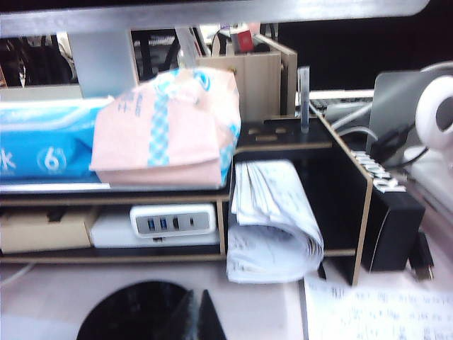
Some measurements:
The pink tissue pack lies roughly one hundred ninety millimetres from the fingertips.
